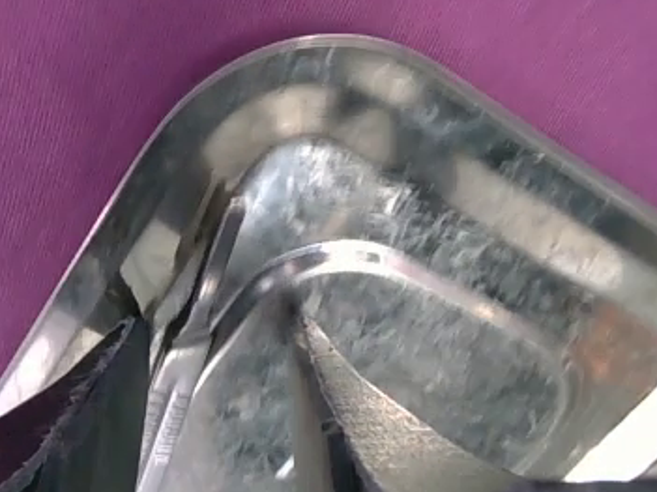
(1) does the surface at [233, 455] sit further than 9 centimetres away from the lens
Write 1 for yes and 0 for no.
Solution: 1
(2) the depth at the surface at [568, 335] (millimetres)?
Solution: It's about 170 millimetres away.
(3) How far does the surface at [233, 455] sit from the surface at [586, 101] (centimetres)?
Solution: Just about 10.7 centimetres.
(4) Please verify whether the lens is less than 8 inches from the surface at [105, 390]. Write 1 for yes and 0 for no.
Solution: 1
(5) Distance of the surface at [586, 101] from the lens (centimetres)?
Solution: Around 14.2 centimetres.
